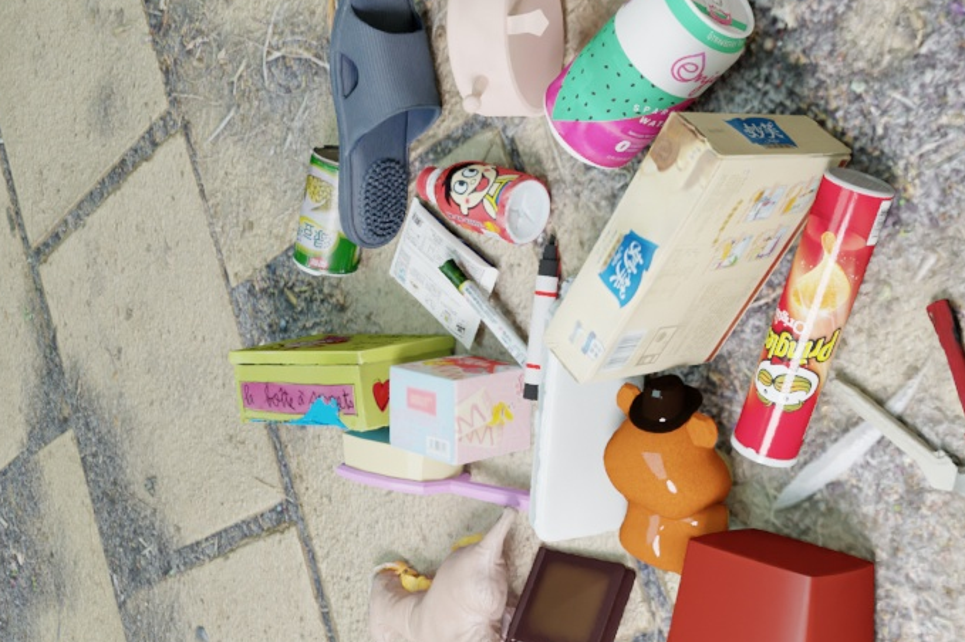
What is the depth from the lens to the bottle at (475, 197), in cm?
116.3
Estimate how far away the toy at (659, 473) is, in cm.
101.6
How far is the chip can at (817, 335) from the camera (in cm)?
93.0
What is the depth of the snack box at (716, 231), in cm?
93.3
